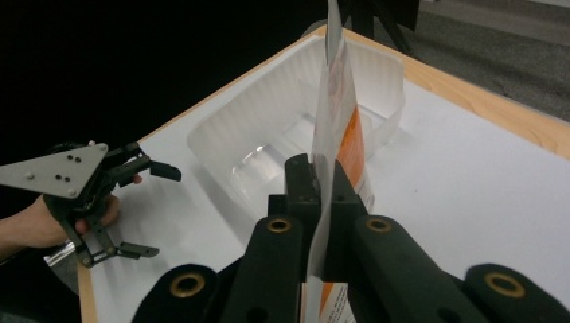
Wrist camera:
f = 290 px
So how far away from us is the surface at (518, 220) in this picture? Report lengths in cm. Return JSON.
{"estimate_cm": 27.7}
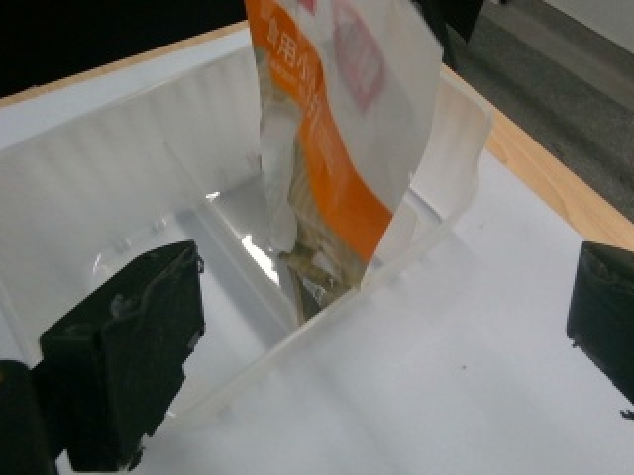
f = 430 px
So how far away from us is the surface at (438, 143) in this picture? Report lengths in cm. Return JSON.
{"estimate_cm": 26.5}
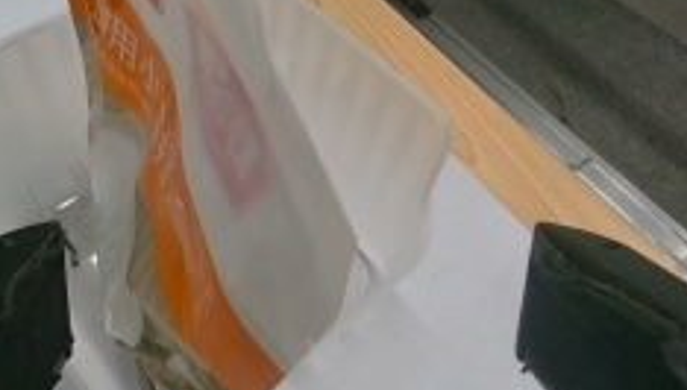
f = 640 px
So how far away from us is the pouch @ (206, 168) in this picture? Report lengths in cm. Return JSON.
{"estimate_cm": 12.5}
